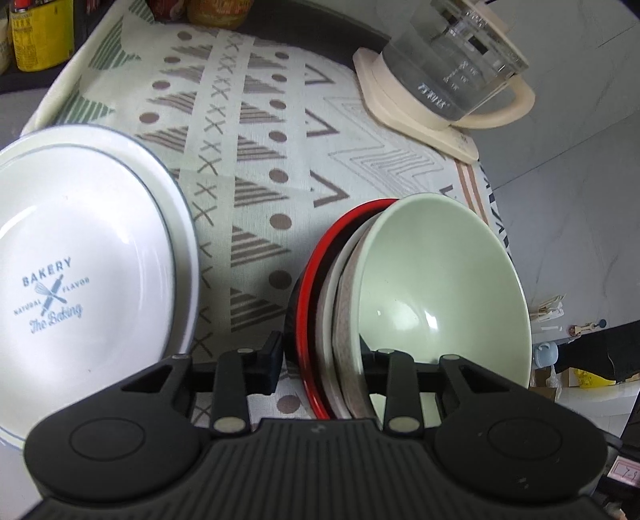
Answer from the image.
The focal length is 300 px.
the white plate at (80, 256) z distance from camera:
14.1 centimeters
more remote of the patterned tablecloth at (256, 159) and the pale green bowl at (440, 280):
the patterned tablecloth
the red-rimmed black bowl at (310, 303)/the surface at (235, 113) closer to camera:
the red-rimmed black bowl at (310, 303)
